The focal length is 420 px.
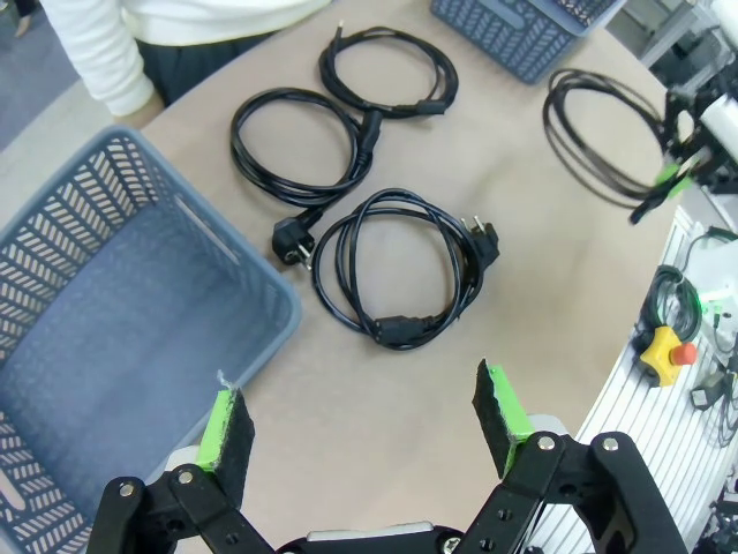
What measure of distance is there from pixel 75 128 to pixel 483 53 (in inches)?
60.48

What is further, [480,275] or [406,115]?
[406,115]

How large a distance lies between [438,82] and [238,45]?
267mm

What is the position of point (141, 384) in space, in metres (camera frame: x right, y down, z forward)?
(-0.216, 0.095, 0.344)

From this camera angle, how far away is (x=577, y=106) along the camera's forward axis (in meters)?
0.545

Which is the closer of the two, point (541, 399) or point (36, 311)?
point (36, 311)

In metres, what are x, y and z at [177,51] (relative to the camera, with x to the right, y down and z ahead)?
(-0.250, -0.298, 0.440)

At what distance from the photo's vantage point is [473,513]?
37.4cm

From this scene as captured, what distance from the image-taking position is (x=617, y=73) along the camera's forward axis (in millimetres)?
601

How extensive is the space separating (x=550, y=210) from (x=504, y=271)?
113mm

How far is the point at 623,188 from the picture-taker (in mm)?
520

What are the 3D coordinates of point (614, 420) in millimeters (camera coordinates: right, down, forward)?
(400, 226, 585)

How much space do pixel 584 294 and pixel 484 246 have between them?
15.5cm

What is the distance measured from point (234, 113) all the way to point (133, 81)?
159 millimetres

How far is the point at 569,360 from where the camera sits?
0.436 meters

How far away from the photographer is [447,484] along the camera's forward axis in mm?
377

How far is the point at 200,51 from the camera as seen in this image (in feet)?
1.476

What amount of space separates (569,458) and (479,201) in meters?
0.402

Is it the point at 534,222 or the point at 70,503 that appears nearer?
the point at 70,503

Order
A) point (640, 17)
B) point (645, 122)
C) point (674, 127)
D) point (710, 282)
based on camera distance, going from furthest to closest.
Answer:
1. point (640, 17)
2. point (710, 282)
3. point (645, 122)
4. point (674, 127)

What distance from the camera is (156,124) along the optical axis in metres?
0.415

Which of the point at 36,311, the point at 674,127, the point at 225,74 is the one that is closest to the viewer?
the point at 674,127

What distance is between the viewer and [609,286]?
0.472 m
